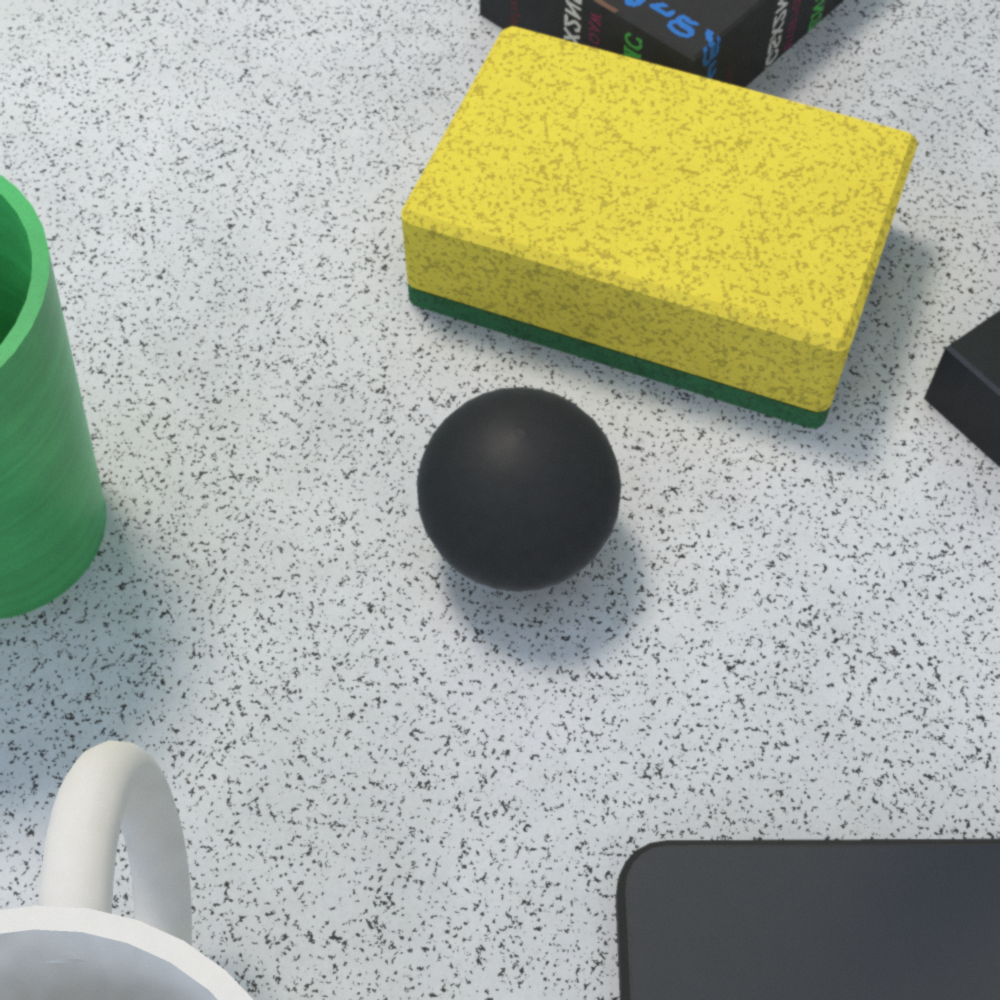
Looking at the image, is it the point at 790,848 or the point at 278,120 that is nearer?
the point at 790,848

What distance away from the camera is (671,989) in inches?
10.64

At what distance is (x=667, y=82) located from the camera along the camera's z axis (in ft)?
1.160

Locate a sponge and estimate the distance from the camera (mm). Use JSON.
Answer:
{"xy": [656, 222], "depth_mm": 331}

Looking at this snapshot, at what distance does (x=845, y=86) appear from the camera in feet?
1.308

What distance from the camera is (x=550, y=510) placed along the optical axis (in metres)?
0.289

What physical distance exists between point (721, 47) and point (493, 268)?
0.297 ft

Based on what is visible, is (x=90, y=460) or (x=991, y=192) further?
(x=991, y=192)

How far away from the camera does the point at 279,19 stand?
41.3cm

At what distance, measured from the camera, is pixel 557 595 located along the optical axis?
0.321m

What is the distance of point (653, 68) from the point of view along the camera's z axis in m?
0.356

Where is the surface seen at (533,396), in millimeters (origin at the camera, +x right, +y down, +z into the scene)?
(7, -21, 300)

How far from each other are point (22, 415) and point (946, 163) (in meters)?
0.246

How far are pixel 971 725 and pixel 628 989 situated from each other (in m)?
0.092

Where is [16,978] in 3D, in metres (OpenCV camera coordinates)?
(-0.067, 0.066, 0.204)

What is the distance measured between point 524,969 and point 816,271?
0.160 meters

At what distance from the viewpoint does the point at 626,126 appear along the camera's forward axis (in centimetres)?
34.6

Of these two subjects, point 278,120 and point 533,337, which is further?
point 278,120
